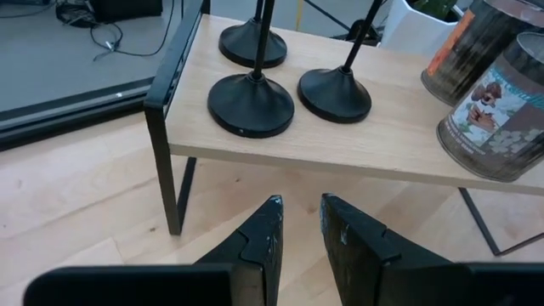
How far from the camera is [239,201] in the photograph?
33.8 cm

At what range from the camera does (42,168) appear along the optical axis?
31.3cm

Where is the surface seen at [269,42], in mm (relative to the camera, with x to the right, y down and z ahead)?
(-5, -111, 269)

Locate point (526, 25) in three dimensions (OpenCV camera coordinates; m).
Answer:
(0.206, -0.107, 0.223)

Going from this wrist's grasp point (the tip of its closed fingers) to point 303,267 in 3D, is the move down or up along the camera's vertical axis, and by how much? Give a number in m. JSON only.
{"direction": "down", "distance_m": 0.103}

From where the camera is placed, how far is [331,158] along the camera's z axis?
208 mm

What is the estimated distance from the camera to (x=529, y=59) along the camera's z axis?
178 millimetres

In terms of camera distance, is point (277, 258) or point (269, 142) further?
point (269, 142)

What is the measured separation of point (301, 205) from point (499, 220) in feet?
0.99

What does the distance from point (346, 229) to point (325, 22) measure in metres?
3.01

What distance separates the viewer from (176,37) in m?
0.21

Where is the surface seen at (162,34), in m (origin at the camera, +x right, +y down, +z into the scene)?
(-0.856, -0.932, 2.099)

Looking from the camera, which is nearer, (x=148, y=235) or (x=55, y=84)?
(x=148, y=235)

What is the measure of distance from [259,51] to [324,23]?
2.86 m

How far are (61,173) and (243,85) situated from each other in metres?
0.26

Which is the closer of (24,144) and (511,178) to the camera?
(511,178)

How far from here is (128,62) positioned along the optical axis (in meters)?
1.82

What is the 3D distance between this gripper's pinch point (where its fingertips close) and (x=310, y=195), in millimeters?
259

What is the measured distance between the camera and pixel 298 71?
271 mm

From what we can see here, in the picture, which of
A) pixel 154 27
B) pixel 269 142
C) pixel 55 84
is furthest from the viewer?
pixel 154 27

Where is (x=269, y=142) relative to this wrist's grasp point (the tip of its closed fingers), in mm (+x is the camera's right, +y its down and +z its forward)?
(-13, -29, 96)

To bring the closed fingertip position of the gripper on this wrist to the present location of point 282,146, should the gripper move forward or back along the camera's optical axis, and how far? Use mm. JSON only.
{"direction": "forward", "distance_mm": 96}

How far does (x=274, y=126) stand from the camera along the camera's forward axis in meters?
0.21

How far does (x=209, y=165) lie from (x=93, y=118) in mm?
164

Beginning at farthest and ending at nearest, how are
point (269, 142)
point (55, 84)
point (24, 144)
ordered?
1. point (55, 84)
2. point (24, 144)
3. point (269, 142)

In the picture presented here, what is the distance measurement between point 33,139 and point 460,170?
1.502ft

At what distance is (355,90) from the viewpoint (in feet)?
0.79
